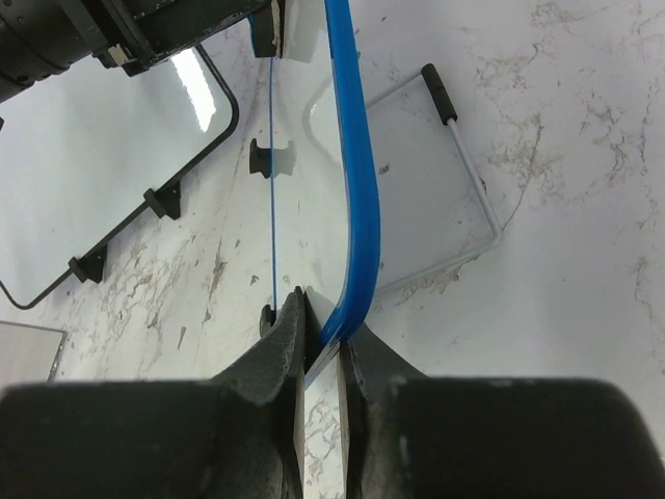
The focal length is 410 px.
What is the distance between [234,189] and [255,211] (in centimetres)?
4.5

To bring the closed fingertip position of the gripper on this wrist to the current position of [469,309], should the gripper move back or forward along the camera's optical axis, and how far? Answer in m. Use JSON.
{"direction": "forward", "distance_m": 0.084}

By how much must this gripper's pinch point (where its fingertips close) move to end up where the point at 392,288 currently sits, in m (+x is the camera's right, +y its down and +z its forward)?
(0.042, 0.004, 0.116)

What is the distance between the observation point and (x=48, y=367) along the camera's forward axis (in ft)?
1.644

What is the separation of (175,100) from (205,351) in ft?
0.798

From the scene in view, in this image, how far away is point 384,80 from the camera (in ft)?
1.062

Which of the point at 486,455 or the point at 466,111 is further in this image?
the point at 466,111

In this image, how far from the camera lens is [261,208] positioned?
363mm

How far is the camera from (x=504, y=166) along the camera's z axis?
0.807ft

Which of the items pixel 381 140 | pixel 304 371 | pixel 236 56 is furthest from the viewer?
pixel 236 56

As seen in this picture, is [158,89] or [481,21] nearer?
[481,21]

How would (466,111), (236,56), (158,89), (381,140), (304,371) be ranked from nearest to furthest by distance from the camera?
(304,371) → (466,111) → (381,140) → (158,89) → (236,56)

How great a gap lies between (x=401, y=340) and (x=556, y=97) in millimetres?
173

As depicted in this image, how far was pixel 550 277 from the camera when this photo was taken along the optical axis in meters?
0.213

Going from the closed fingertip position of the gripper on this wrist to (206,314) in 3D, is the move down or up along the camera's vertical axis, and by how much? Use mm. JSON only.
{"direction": "down", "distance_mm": 37}

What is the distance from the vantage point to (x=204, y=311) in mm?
367

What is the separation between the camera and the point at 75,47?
244 mm

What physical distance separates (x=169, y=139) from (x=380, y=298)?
27.9 cm

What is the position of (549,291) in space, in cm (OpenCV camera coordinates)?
(11.5, 2.2, 21.2)

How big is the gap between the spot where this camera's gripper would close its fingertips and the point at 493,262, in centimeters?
12.8

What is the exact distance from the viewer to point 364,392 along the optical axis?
0.067m

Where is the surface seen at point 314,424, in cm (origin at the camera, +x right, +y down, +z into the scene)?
(-1.1, 11.5, 26.7)

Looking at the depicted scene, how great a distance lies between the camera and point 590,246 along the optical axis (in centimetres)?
20.7

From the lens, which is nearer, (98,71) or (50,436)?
(50,436)

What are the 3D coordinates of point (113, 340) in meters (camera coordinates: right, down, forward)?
(-0.236, 0.098, 0.439)

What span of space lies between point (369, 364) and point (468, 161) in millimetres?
207

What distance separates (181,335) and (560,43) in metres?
0.371
